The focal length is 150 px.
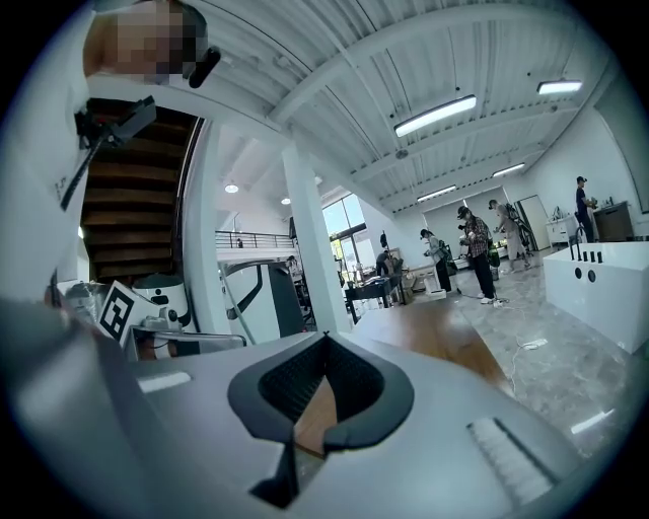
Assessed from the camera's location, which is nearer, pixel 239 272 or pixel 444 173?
pixel 239 272

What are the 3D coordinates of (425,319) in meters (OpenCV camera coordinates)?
(0.502, 0.322, 0.662)

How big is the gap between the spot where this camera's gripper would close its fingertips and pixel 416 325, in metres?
0.749

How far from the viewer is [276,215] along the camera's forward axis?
26.762ft

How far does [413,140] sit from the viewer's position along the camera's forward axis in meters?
2.008

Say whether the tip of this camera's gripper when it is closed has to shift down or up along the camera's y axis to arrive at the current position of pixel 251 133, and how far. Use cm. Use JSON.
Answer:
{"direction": "up", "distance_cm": 134.8}

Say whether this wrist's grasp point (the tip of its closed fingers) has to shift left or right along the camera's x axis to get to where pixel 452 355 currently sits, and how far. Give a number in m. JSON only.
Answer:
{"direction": "right", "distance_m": 0.401}

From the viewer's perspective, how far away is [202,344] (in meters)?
0.122

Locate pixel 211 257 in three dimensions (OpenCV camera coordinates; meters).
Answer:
(-0.725, 0.010, 0.832)

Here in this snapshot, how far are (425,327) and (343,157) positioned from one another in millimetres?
2682

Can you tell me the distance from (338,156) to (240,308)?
2.594 m

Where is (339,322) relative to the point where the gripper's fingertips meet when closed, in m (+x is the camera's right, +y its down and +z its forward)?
(0.120, 0.529, 1.162)

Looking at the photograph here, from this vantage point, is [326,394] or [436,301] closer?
[326,394]

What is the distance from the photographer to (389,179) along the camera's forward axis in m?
3.274

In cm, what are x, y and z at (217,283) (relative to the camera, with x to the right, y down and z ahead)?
(-67.7, 16.8, 82.6)

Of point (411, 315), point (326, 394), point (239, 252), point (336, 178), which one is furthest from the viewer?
point (239, 252)

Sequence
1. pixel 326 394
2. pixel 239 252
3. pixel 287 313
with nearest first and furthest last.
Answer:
pixel 326 394, pixel 287 313, pixel 239 252

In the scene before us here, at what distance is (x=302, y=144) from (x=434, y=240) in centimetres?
308.6

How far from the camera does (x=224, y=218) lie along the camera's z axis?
6.382m

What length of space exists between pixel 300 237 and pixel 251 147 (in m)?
4.641

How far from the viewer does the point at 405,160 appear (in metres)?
2.467

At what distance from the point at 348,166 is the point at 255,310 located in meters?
2.772

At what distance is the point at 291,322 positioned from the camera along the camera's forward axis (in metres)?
1.407

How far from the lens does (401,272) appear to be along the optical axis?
2.773 meters

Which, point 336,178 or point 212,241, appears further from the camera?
point 336,178

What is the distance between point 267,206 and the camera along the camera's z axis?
25.051ft

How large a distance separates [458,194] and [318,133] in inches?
177.26
